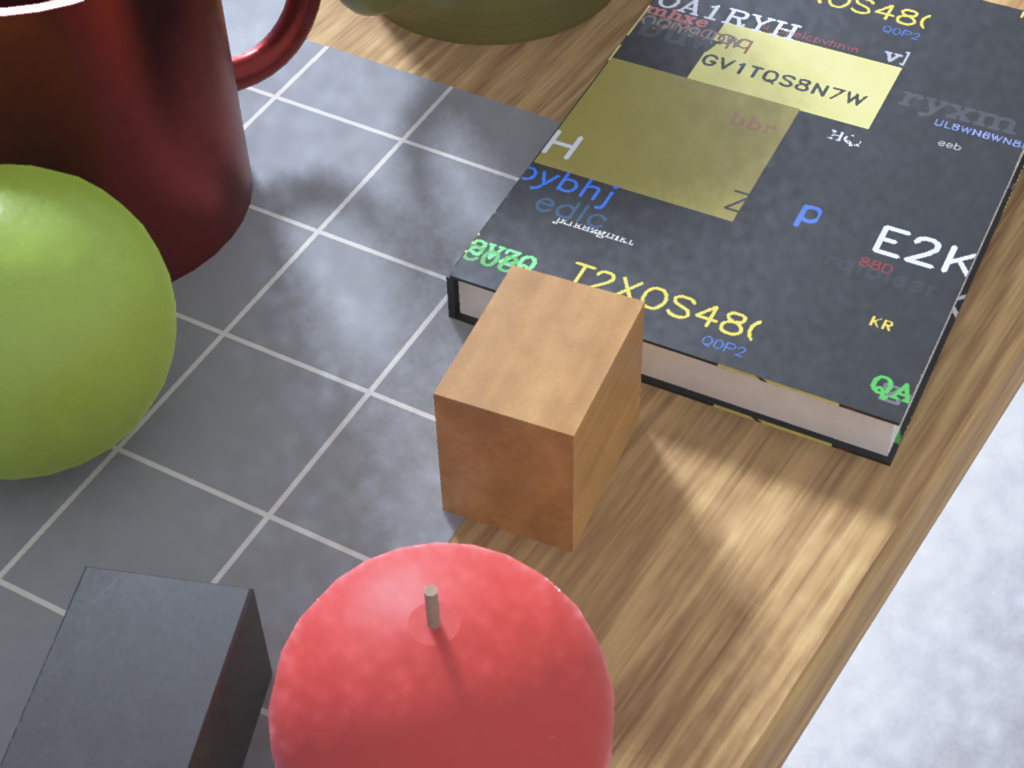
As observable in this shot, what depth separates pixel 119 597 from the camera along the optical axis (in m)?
0.349

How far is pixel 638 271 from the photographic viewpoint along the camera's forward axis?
438 millimetres

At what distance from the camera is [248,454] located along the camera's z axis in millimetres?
419

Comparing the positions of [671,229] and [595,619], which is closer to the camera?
[595,619]

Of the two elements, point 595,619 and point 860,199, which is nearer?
point 595,619

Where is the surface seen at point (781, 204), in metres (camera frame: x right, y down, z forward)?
(0.073, -0.048, 0.455)

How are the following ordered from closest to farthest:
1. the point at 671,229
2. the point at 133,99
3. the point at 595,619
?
1. the point at 595,619
2. the point at 133,99
3. the point at 671,229

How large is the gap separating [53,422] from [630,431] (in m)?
0.138

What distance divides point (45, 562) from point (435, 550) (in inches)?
4.68

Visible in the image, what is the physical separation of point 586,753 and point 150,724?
0.086 meters

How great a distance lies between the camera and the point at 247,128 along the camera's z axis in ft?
1.663

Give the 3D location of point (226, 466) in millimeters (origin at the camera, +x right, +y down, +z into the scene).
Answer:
(-70, 20, 416)

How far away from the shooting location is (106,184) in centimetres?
43.0

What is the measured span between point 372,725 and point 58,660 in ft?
0.252

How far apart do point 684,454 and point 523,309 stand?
0.190 ft

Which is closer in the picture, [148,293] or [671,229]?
[148,293]

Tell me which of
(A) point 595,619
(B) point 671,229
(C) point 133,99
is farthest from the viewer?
(B) point 671,229

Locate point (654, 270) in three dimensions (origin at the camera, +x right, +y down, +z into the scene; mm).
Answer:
(37, -29, 438)

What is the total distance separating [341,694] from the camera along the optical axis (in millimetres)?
305

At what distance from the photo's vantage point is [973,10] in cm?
51.3

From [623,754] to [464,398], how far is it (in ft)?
0.277

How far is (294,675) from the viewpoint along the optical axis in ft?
1.031

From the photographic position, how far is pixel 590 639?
32.4 cm
